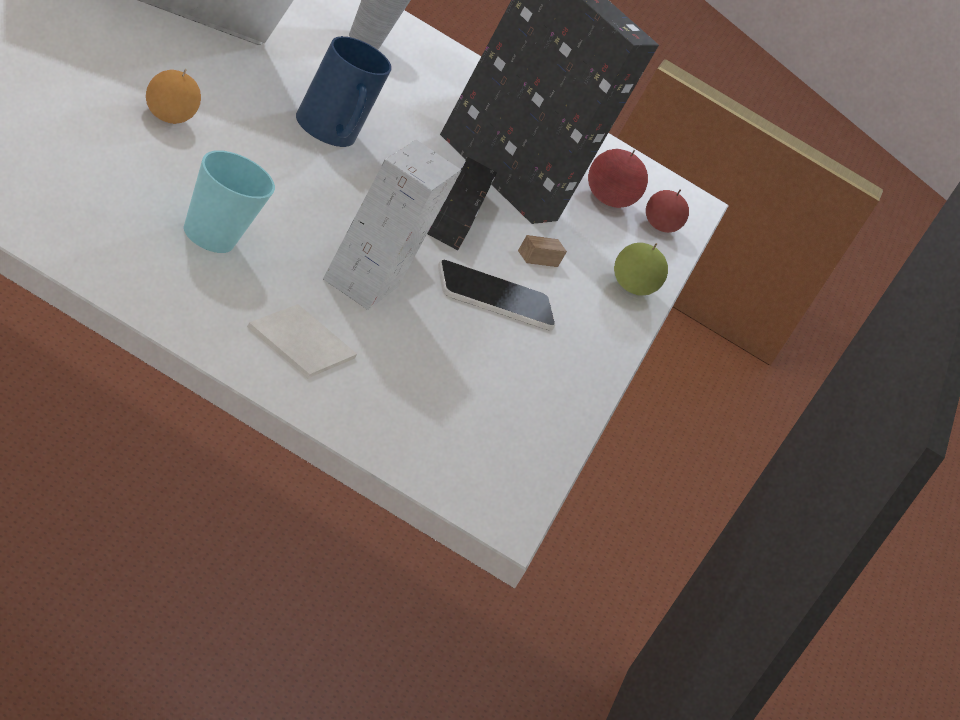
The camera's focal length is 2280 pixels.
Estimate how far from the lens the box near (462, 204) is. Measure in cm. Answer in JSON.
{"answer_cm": 289}

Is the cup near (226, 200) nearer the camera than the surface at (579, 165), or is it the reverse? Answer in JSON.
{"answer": "cup near (226, 200)"}

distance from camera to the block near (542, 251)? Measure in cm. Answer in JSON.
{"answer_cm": 293}

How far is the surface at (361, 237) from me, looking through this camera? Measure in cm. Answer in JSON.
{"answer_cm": 263}

